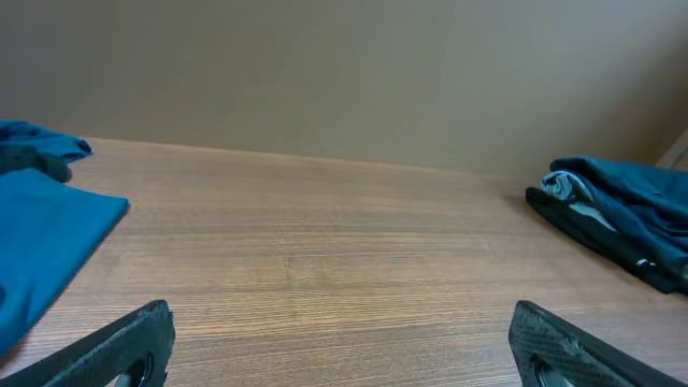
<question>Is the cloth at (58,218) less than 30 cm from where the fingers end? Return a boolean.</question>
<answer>false</answer>
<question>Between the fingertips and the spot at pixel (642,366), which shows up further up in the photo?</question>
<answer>the fingertips</answer>
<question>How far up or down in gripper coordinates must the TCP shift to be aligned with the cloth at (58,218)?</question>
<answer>down by 10.5 cm</answer>
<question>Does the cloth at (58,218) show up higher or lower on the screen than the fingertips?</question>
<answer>higher</answer>
